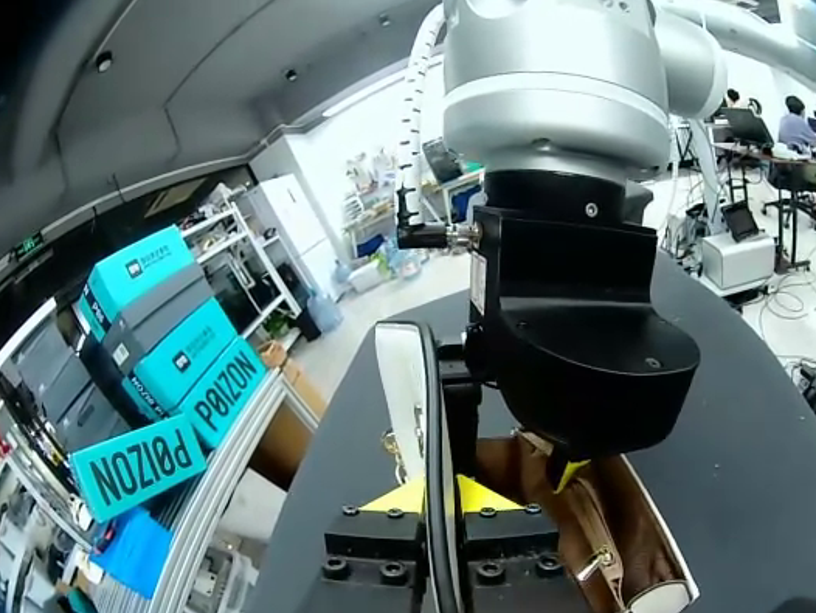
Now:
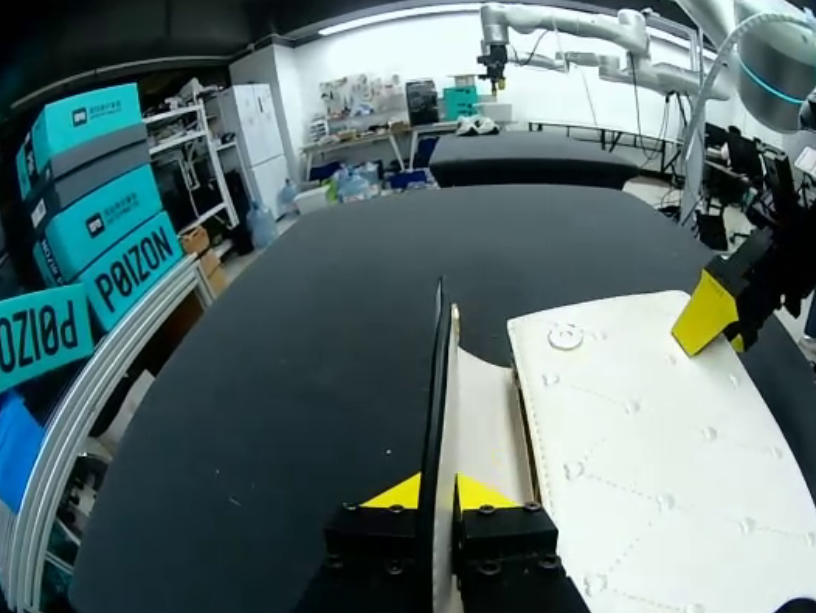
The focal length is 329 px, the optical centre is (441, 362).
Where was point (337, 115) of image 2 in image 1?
[367, 189]
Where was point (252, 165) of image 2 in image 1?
[299, 254]
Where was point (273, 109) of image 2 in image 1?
[304, 196]
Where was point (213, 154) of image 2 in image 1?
[260, 251]
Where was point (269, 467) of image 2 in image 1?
hidden
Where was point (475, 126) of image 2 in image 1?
hidden
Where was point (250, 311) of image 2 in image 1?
[353, 438]
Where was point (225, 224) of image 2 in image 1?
[288, 314]
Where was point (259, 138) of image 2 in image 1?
[300, 227]
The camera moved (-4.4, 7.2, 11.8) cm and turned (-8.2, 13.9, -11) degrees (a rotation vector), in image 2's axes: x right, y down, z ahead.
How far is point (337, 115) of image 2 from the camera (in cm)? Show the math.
In image 1: (367, 189)
Lens distortion: too large to triangulate
Estimated depth ≈ 397.1 cm
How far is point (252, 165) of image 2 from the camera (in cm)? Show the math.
In image 1: (299, 254)
Lens distortion: too large to triangulate
Estimated depth ≈ 315.0 cm
